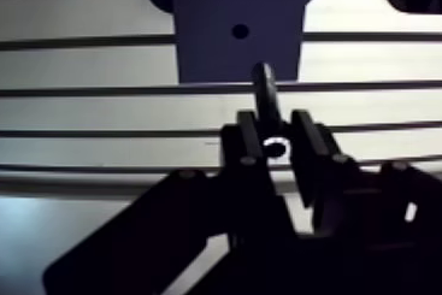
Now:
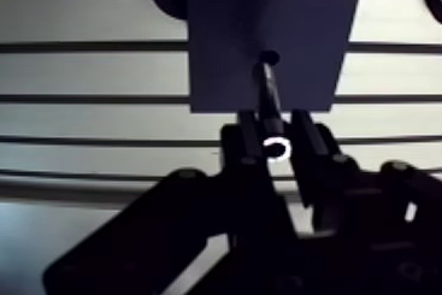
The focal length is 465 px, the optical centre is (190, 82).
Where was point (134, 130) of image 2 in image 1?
[135, 121]
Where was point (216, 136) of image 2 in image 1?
[208, 125]
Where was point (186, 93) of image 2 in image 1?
[176, 83]
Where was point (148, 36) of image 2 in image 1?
[145, 31]
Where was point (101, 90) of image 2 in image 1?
[106, 83]
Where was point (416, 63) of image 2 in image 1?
[382, 50]
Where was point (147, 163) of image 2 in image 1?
[147, 154]
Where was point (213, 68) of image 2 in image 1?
[195, 41]
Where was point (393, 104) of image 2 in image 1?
[366, 91]
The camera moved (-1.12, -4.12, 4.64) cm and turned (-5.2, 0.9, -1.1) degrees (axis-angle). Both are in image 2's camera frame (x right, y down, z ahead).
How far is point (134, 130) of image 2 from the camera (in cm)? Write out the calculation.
Match in image 1: (135, 121)
Lens distortion: small
Corrected for the turn = (135, 121) rotated by (5.2, -0.9, 1.1) degrees = (127, 78)
Shift in y = 78 - 130 = -52 px
Pixels from centre = 78 - 82 = -4 px
Depth = (focal length · move down - pixels from centre · move ahead) / shift = (465 · (-4.12) - (-4) · 4.64) / (-52) = (-1915.8 - (-18.56)) / (-52) = -1897.24 / (-52) = 36.5 cm
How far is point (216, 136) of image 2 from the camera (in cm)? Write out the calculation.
Match in image 1: (208, 125)
Lens distortion: small
Corrected for the turn = (208, 125) rotated by (5.2, -0.9, 1.1) degrees = (200, 83)
Shift in y = 83 - 136 = -53 px
Pixels from centre = 83 - 82 = 1 px
Depth = (focal length · move down - pixels from centre · move ahead) / shift = (465 · (-4.12) - 1 · 4.64) / (-53) = (-1915.8 - 4.64) / (-53) = -1920.44 / (-53) = 36.2 cm
